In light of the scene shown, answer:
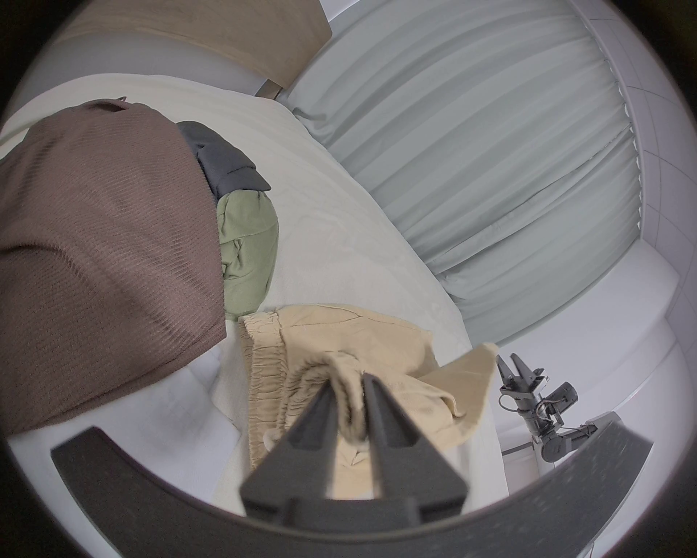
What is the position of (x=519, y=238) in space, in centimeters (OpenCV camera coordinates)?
(120.2, -28.9, 102.0)

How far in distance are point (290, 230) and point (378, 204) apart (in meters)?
0.925

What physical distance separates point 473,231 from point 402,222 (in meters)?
0.498

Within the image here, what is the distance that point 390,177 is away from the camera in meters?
0.989

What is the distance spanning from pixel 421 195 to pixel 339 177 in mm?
560

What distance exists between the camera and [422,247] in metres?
1.244

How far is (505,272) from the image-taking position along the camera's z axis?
117.9 cm

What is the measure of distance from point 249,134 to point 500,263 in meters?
1.580

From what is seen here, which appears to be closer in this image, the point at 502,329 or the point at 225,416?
the point at 225,416

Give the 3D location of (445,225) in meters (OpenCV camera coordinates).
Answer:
(0.635, -0.353, 1.116)

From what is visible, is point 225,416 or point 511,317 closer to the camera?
point 225,416

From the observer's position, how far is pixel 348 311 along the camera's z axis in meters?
0.256

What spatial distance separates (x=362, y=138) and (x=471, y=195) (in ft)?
2.354

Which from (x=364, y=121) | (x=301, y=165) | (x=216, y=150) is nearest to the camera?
(x=216, y=150)

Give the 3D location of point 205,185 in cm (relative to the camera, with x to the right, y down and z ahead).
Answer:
(-12.6, -8.4, 13.1)

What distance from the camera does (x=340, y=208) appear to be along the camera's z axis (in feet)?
1.622

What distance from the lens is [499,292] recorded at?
128.8 centimetres

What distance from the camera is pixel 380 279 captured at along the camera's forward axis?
0.440m

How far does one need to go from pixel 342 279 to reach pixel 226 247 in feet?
0.648

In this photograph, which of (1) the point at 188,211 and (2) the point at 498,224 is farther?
(2) the point at 498,224

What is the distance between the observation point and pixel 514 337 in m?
1.512

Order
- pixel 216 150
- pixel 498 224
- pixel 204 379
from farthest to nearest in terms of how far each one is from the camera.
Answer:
1. pixel 498 224
2. pixel 216 150
3. pixel 204 379

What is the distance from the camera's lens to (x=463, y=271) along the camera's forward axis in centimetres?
126.3
